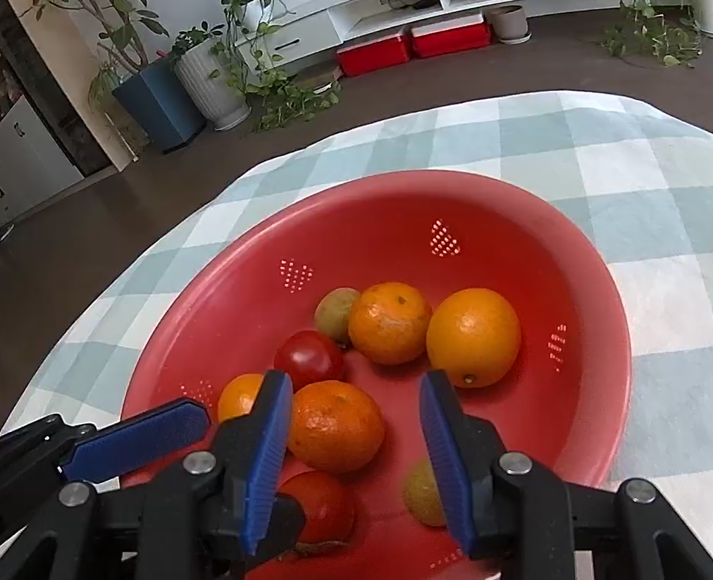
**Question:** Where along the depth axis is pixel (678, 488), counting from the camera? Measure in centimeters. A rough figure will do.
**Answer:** approximately 13cm

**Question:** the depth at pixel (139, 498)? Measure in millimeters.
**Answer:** approximately 73mm

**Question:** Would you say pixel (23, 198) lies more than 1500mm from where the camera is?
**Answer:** yes

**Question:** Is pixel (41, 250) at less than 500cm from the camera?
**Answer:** yes

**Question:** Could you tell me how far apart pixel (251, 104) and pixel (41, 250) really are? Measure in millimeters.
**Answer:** approximately 1855mm

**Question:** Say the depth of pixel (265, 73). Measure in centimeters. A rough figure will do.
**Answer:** approximately 191cm

